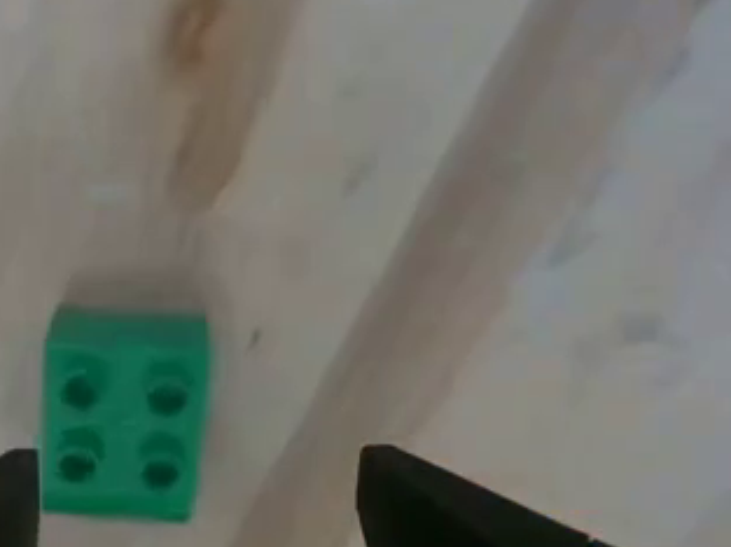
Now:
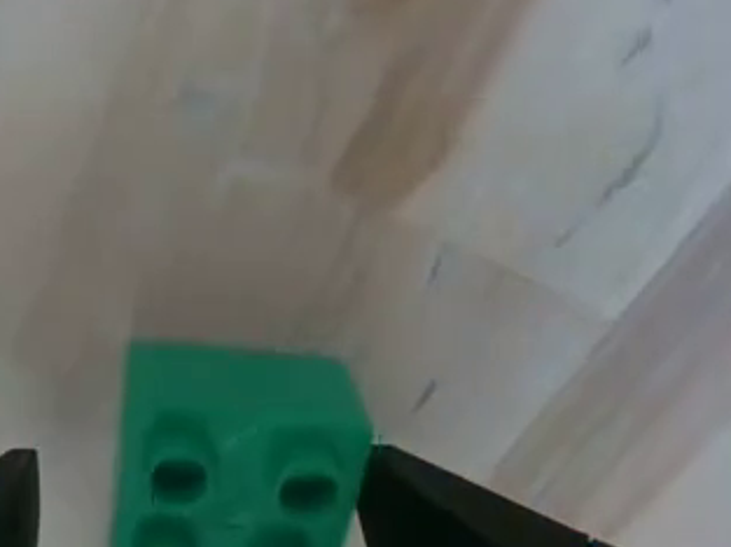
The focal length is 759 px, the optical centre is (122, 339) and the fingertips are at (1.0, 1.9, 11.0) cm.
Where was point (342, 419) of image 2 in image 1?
[194, 353]
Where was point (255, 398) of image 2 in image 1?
[134, 342]
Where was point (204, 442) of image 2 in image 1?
[99, 373]
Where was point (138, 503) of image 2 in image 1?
[59, 421]
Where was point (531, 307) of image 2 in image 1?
[318, 268]
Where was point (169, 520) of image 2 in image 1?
[81, 428]
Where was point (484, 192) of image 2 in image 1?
[269, 190]
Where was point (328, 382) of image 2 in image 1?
[184, 329]
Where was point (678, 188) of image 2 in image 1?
[402, 177]
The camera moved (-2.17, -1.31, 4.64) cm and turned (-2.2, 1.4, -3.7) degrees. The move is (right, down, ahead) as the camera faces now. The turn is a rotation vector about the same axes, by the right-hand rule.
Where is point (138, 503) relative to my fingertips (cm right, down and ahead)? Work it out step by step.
Same point in image 1: (59, 421)
Lens distortion: small
Without the rotation = (59, 421) rotated by (2.2, -1.4, 3.7) degrees = (36, 387)
Disparity in y = 387 − 503 = -116 px
Pixels from centre = 387 − 339 = 48 px
Depth = (focal length × move down − pixels from centre × move ahead) ÷ disparity = (759 × (-1.31) − 48 × 4.64) ÷ (-116) = (-994.29 − 222.72) ÷ (-116) = -1217.01 ÷ (-116) = 10.5 cm
Right of the camera = (x − centre x) × depth ÷ focal length = (138 − 122) × 10.5 ÷ 759 = 0.2 cm
Down from the camera = (y − centre y) × depth ÷ focal length = (503 − 339) × 10.5 ÷ 759 = 2.3 cm
From the fingertips = (right, down, depth) − fingertips = (0.2, 2.3, 10.5) − (1.0, 1.9, 11.0) = (-0.8, 0.4, -0.5) cm
Would closing now pinch that exact spot? yes
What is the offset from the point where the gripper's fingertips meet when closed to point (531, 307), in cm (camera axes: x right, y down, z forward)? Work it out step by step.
Same point in image 1: (318, 268)
Lens distortion: small
Without the rotation = (318, 268) rotated by (2.2, -1.4, 3.7) degrees = (304, 251)
Disparity in x = 304 − 531 = -227 px
Pixels from centre = 304 − 122 = 182 px
Depth = (focal length × move right − pixels from centre × move ahead) ÷ disparity = (759 × (-2.17) − 182 × 4.64) ÷ (-227) = (-1647.03 − 844.48) ÷ (-227) = -2491.51 ÷ (-227) = 11.0 cm
Right of the camera = (x − centre x) × depth ÷ focal length = (531 − 122) × 11.0 ÷ 759 = 5.9 cm
Down from the camera = (y − centre y) × depth ÷ focal length = (307 − 339) × 11.0 ÷ 759 = -0.5 cm
From the fingertips = (right, down, depth) − fingertips = (5.9, -0.5, 11.0) − (1.0, 1.9, 11.0) = (4.9, -2.4, 0.0) cm
Would closing now pinch that exact spot? no
